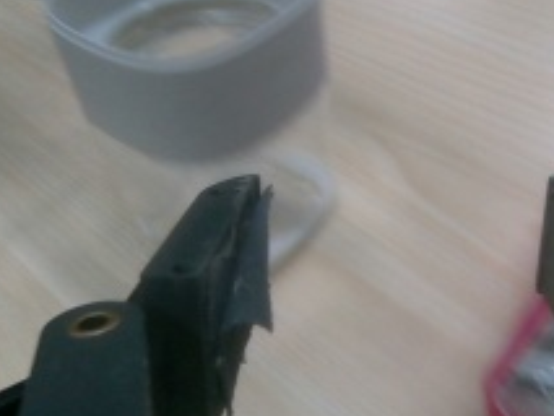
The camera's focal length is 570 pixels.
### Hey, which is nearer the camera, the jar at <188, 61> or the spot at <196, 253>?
The spot at <196, 253>, I think.

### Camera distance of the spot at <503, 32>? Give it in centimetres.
It's roughly 32.2 centimetres from the lens.

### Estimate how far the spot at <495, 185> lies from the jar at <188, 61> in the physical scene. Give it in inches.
Somewhere around 6.0 inches.

